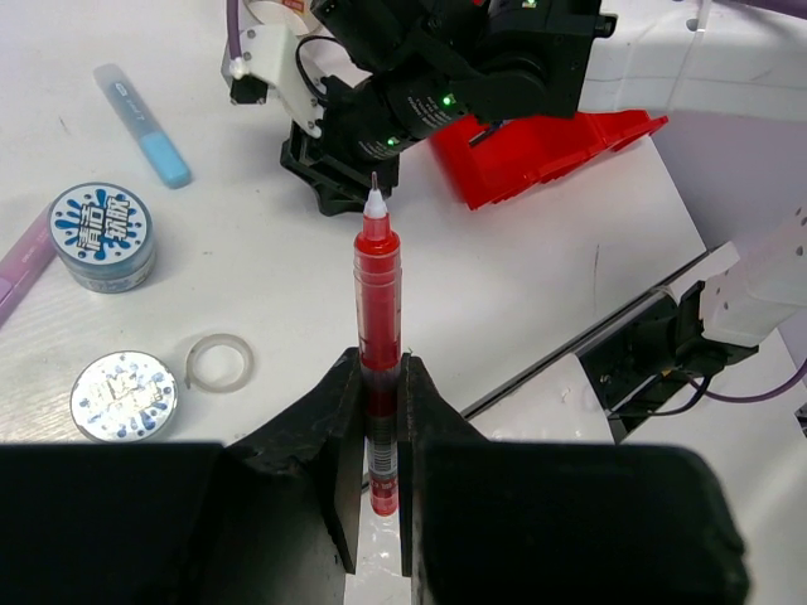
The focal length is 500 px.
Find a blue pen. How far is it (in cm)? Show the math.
Pixel: (133, 112)
Edges: (100, 65), (183, 185)
Size in pixels = sqrt((183 - 100)^2 + (185 - 65)^2) = 146 px
True size: about 12.7 cm
Depth = focal length * true size / size in pixels = 500 * 12.7 / 146 = 43.5 cm
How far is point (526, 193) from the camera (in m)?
0.612
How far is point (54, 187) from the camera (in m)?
0.393
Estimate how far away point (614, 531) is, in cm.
3.0
